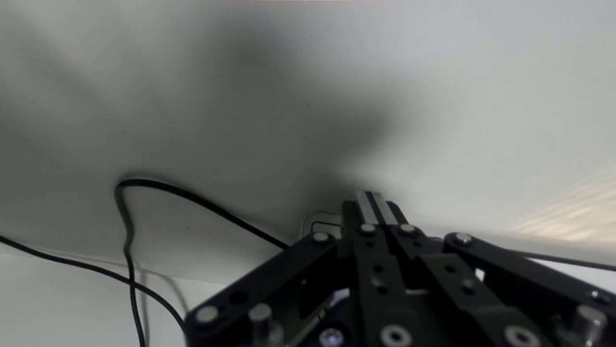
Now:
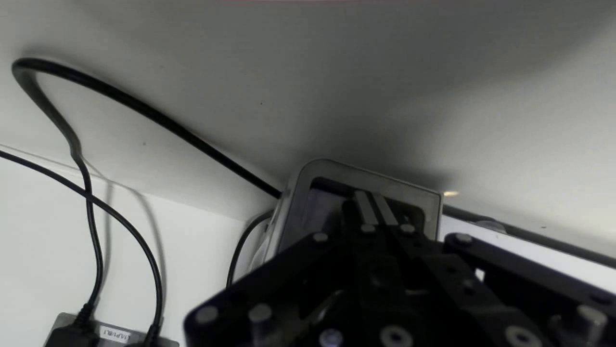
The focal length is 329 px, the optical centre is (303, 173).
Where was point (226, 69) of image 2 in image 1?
[252, 167]
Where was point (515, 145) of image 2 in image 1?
[421, 183]
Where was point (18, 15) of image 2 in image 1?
[132, 156]
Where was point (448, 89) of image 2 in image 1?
[373, 159]
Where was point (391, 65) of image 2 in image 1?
[340, 152]
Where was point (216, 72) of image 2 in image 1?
[246, 169]
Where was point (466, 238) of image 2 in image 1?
on the gripper
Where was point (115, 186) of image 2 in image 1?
[149, 275]
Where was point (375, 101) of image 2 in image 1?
[338, 171]
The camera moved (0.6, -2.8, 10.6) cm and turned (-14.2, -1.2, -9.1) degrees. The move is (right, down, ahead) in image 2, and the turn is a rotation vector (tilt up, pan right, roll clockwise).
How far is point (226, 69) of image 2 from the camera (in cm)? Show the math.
Match in image 1: (252, 167)
Lens distortion: small
With the camera's turn undone = (252, 167) rotated by (14.2, 1.2, 9.1) degrees = (265, 76)
Shift in x = 265 - 226 = 39 px
Pixels from centre = 265 - 303 = -38 px
Depth = (focal length · move right - pixels from centre · move ahead) / shift = (329 · 0.6 - (-38) · 10.6) / 39 = (197.4 - (-402.8)) / 39 = 600.2 / 39 = 15.4 cm
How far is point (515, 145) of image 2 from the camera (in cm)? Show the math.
Match in image 1: (421, 183)
Lens distortion: small
With the camera's turn undone = (421, 183) rotated by (14.2, 1.2, 9.1) degrees = (434, 120)
Shift in x = 434 - 515 = -81 px
Pixels from centre = 434 - 303 = 131 px
Depth = (focal length · move right - pixels from centre · move ahead) / shift = (329 · 0.6 - 131 · 10.6) / (-81) = (197.4 - 1388.6) / (-81) = -1191.2 / (-81) = 14.7 cm
